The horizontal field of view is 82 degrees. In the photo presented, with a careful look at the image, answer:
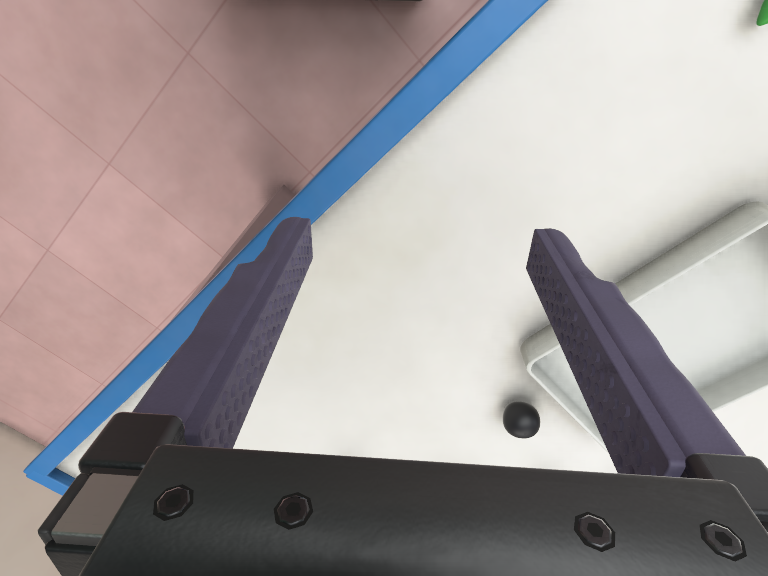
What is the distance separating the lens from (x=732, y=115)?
0.256 meters

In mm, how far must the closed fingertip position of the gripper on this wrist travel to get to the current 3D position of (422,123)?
130

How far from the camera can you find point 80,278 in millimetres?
1232

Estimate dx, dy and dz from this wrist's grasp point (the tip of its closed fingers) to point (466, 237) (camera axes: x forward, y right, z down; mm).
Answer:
(137, 43, -18)

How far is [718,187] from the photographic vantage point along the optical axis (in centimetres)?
27.7

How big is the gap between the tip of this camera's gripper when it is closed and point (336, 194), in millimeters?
129

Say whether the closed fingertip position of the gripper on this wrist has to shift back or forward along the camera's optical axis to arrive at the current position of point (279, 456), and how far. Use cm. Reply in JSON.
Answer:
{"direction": "back", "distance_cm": 10.5}

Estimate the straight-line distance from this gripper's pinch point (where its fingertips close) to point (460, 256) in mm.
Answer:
150

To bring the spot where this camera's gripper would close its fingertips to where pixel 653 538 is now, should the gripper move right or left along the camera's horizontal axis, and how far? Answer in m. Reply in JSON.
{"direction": "right", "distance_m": 0.019}

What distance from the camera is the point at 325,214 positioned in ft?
0.988

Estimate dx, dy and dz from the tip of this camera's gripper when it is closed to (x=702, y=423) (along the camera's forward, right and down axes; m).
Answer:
(-0.084, 0.045, 0.042)

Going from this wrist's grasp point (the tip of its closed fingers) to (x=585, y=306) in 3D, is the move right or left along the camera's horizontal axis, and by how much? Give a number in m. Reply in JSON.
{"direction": "right", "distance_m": 0.039}

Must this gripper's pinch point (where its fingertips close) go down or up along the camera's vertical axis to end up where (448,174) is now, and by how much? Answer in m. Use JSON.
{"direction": "up", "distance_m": 0.055}

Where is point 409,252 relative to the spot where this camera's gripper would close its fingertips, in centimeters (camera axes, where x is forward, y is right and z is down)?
(14.6, 0.4, -0.8)

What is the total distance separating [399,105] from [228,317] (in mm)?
188

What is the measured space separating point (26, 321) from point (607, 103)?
161.0 centimetres

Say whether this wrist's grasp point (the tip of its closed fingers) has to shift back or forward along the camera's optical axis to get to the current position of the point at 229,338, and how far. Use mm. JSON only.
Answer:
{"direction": "back", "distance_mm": 66}

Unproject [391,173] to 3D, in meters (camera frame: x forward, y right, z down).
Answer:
(0.284, 0.005, -0.073)

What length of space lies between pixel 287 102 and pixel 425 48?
0.311 meters

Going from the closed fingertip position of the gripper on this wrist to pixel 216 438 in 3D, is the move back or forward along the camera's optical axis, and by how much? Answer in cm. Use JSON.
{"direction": "back", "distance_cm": 8.0}
